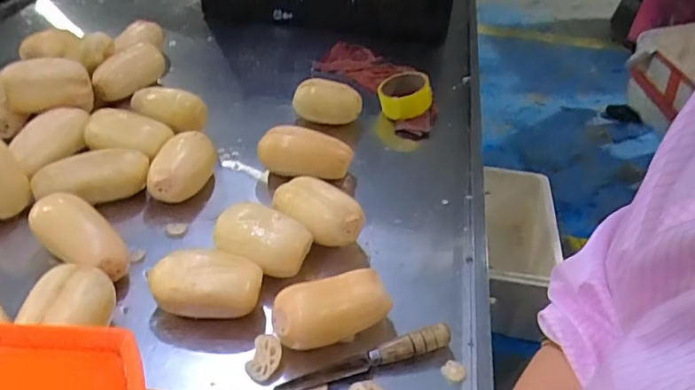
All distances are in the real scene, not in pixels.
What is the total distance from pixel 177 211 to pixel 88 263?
0.624 feet

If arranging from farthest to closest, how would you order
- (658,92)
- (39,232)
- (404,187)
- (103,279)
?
1. (658,92)
2. (404,187)
3. (39,232)
4. (103,279)

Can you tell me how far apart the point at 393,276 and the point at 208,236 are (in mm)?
260

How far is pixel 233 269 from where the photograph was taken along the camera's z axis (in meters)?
0.64

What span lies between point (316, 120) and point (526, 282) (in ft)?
2.83

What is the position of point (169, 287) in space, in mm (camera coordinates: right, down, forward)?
(-195, 102, 607)

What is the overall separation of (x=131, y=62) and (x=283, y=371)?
0.62m

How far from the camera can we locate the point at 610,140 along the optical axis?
230.0 centimetres

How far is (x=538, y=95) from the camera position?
261.5 centimetres

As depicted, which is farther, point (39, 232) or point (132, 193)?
point (132, 193)

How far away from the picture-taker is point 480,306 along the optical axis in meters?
0.68

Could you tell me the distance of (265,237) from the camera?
677 mm

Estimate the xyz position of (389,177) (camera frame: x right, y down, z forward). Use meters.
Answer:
(0.071, -0.029, 0.931)

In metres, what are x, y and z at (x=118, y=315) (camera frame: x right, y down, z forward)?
(-0.267, 0.140, 0.642)

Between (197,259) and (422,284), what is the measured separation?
281mm

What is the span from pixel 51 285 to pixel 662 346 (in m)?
0.56

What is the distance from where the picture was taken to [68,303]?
22.44 inches

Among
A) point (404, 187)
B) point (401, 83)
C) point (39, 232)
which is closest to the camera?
point (39, 232)

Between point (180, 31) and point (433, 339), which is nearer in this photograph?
point (433, 339)

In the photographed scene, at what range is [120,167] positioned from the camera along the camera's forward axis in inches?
30.34

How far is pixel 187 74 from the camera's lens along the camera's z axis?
1108mm

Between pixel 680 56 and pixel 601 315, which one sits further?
pixel 680 56

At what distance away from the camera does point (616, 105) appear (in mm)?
2613
